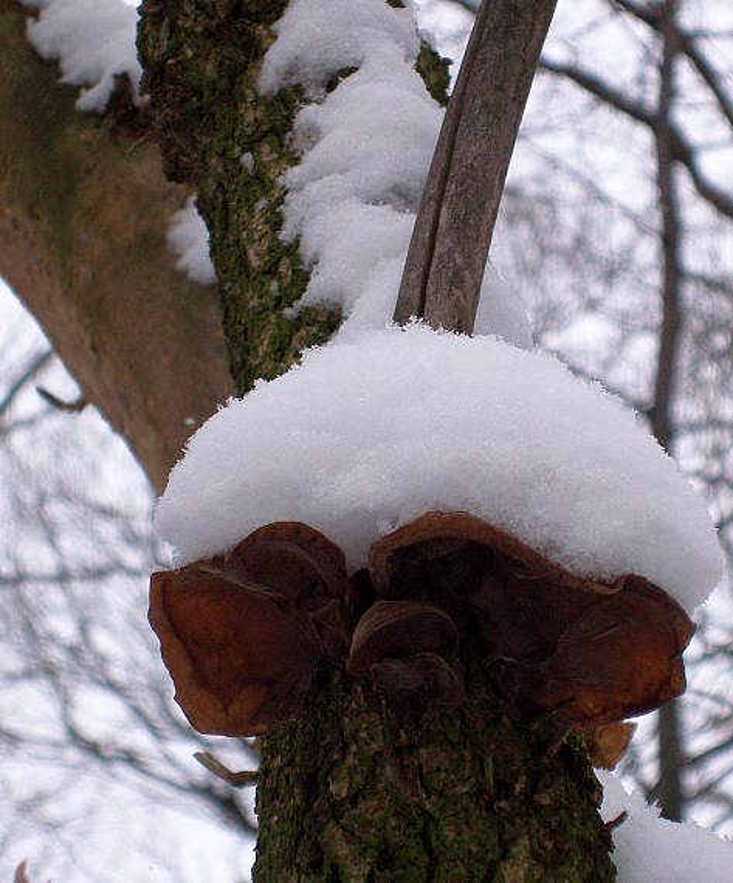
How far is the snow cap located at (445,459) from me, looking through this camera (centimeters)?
Along the camera's viewing axis, the snow cap located at (445,459) is 32.6 centimeters out.
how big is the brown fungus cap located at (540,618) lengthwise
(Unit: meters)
Physically, the brown fungus cap located at (540,618) is about 0.072 meters in length.
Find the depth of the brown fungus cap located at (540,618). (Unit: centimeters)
Along the camera's viewing axis, the brown fungus cap located at (540,618) is 33.9 centimeters out.
